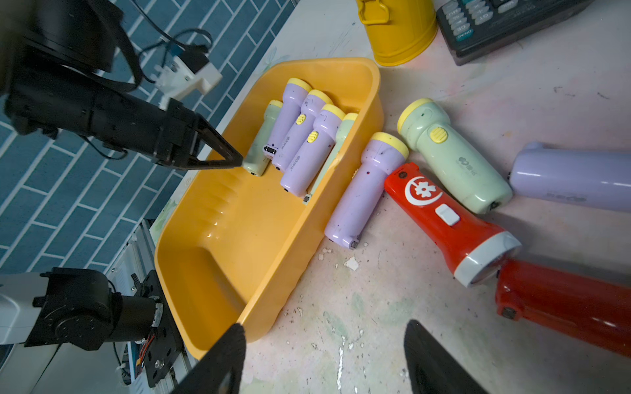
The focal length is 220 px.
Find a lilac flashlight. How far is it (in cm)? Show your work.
Pixel: (384, 156)
Endpoints: (337, 243), (394, 137)
Size in the image = sqrt((394 - 337)^2 + (243 - 137)^2) = 120 px
Actual size ≈ 11.9 cm
Distance from the camera = focal length * actual size / size in the image = 220 * 11.9 / 120 = 21.8 cm
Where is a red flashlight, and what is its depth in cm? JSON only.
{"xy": [476, 245], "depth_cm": 15.8}
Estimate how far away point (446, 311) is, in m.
0.189
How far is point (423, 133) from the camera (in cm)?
22.2
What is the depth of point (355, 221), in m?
0.234
